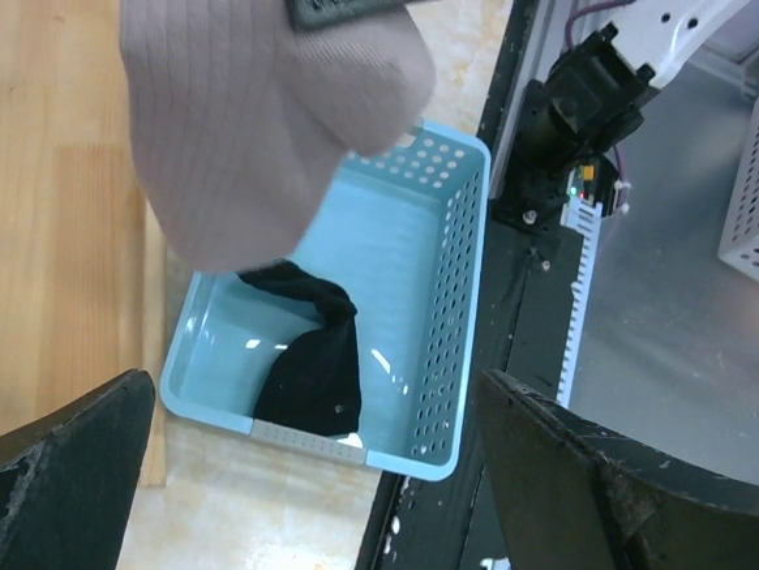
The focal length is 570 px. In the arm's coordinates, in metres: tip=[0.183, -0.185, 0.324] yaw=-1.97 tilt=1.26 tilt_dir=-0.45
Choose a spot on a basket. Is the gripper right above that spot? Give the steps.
Basket: at (393, 244)
Where the gripper would land: (243, 487)
Error right in the picture ≈ 0.129 m
Error up in the picture ≈ 0.222 m
Picture right, in the arm's axes = (cos(yaw), sin(yaw)) = (cos(-1.97), sin(-1.97)) = (-0.389, -0.921)
Picture up, in the arm's axes = (-sin(yaw), cos(yaw)) = (0.921, -0.389)
Move = error right × picture right + error up × picture up = 0.129 × (-0.389, -0.921) + 0.222 × (0.921, -0.389) = (0.154, -0.205) m
New position = tip + move = (0.183, -0.185) + (0.154, -0.205) = (0.337, -0.390) m
Distance to move = √(0.154² + (-0.205)²) = 0.256 m
Lined up (within 0.02 m)? 0.256 ≥ 0.02, so no
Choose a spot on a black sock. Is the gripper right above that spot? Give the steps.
Black sock: at (308, 401)
Where the gripper would land: (243, 487)
Error right in the picture ≈ 0.046 m
Error up in the picture ≈ 0.065 m
Picture right, in the arm's axes = (cos(yaw), sin(yaw)) = (cos(-1.97), sin(-1.97)) = (-0.389, -0.921)
Picture up, in the arm's axes = (-sin(yaw), cos(yaw)) = (0.921, -0.389)
Move = error right × picture right + error up × picture up = 0.046 × (-0.389, -0.921) + 0.065 × (0.921, -0.389) = (0.042, -0.068) m
New position = tip + move = (0.183, -0.185) + (0.042, -0.068) = (0.225, -0.253) m
Distance to move = √(0.042² + (-0.068)²) = 0.080 m
Lined up (within 0.02 m)? 0.080 ≥ 0.02, so no
